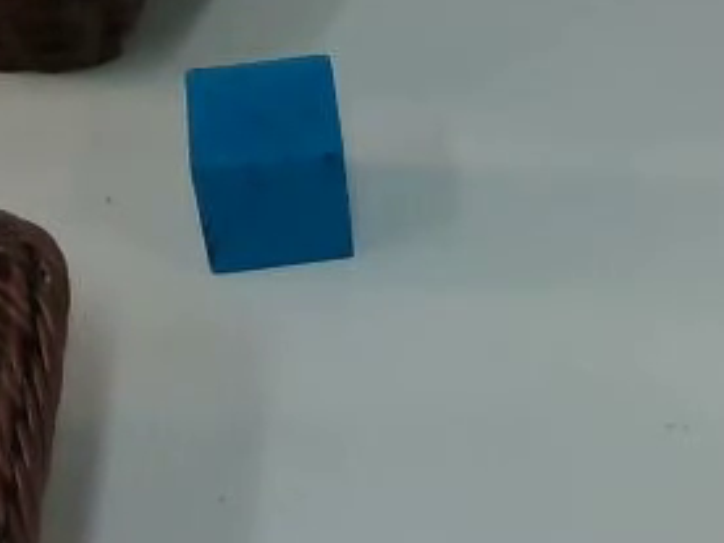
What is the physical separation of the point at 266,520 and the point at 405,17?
240 mm

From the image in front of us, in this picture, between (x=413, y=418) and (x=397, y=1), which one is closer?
(x=413, y=418)

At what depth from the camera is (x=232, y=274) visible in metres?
0.538

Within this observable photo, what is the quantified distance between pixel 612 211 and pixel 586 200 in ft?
0.034

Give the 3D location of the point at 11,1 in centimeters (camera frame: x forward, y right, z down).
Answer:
(56.5, -12.0, -9.3)

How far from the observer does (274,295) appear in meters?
0.530

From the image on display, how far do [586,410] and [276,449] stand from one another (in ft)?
0.314

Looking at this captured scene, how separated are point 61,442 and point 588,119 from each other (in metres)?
0.222

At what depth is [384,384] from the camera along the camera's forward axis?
0.500 m

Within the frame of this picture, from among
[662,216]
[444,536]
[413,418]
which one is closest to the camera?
[444,536]

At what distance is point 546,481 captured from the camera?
470mm

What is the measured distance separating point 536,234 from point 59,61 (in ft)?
0.639

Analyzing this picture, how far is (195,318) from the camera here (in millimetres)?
525

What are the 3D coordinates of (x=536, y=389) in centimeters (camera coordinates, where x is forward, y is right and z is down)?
(49.5, 5.4, 3.7)

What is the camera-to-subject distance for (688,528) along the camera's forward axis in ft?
1.492

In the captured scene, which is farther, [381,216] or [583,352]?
[381,216]

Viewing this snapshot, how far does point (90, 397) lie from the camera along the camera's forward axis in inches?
19.89

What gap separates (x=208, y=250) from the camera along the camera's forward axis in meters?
0.533

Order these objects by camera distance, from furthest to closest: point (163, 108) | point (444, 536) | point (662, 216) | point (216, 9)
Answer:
point (216, 9) → point (163, 108) → point (662, 216) → point (444, 536)

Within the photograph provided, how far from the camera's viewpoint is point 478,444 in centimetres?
48.2

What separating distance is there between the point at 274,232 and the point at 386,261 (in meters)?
0.040

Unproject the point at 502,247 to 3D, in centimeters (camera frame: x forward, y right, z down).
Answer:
(53.8, 4.7, -0.8)
